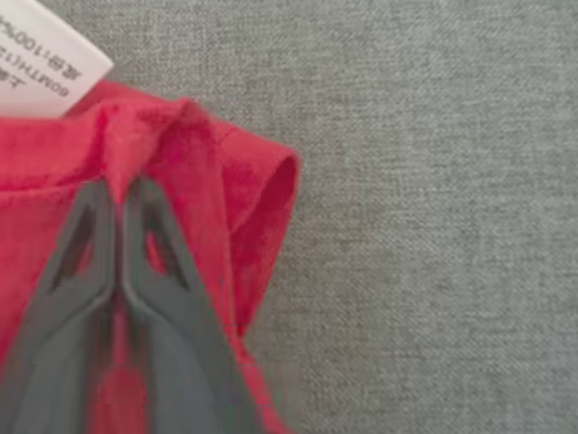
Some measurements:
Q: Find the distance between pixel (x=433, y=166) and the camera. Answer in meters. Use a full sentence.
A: From the viewpoint of this photo, pixel (x=433, y=166) is 0.138 meters away.
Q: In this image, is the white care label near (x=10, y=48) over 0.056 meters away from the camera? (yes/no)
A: yes
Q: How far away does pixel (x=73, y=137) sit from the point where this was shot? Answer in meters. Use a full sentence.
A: The camera is separated from pixel (x=73, y=137) by 0.101 meters.
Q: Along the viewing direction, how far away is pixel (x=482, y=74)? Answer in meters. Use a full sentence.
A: Pixel (x=482, y=74) is at a depth of 0.141 meters.
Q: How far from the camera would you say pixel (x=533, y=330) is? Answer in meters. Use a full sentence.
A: Pixel (x=533, y=330) lies at roughly 0.136 meters from the camera.
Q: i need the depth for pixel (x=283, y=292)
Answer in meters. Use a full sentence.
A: The distance from the camera to pixel (x=283, y=292) comes out to 0.134 meters.
